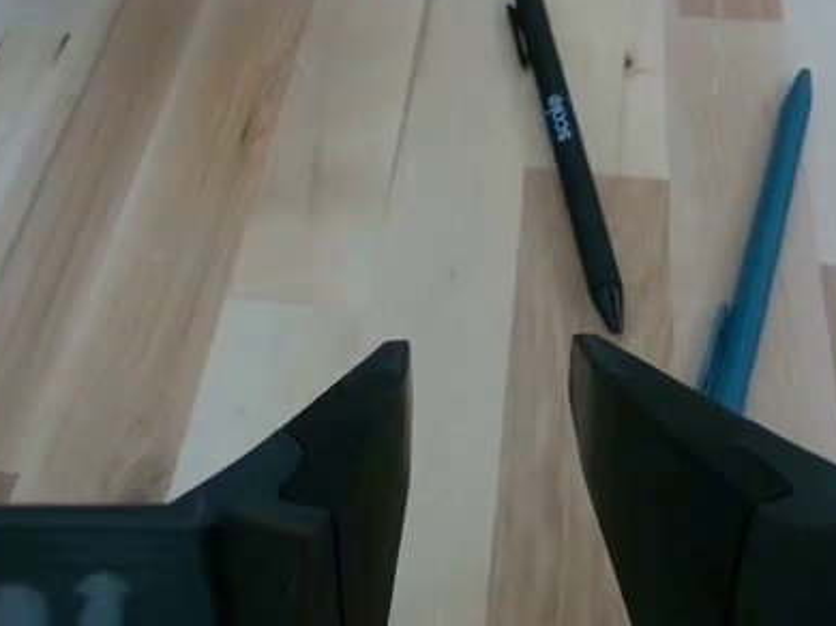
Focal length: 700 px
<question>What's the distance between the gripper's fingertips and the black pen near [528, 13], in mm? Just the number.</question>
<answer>182</answer>
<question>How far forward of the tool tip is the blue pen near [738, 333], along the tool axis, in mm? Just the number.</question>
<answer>78</answer>
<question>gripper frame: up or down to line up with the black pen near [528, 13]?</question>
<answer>up</answer>
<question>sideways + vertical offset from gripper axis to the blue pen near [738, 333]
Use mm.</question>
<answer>78 to the right, then 34 down</answer>
